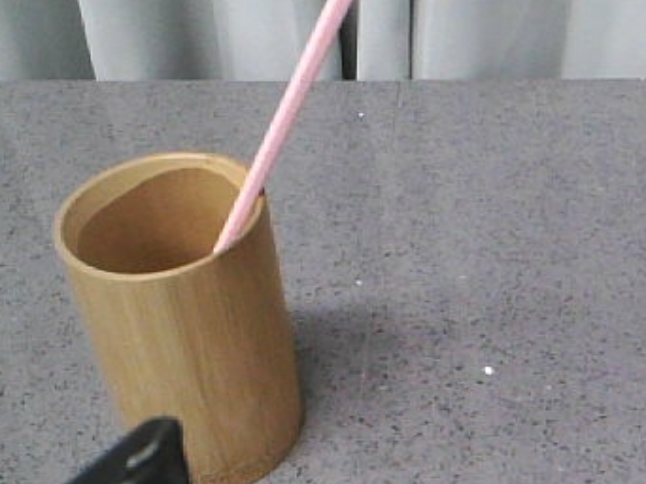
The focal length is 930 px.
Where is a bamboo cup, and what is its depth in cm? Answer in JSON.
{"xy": [187, 324], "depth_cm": 34.8}
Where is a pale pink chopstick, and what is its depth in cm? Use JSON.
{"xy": [339, 2], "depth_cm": 33.2}
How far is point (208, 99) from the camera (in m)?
0.69
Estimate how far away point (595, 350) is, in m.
0.48
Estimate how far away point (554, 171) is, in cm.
61.3
